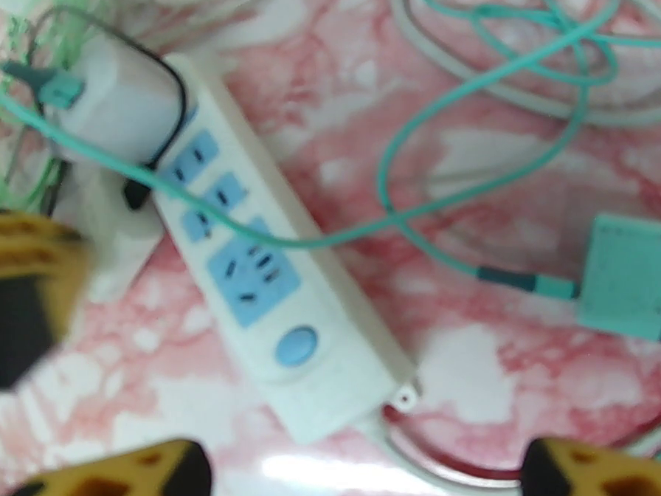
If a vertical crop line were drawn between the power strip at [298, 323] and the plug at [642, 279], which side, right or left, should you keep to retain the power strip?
left
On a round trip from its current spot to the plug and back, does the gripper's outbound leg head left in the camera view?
no
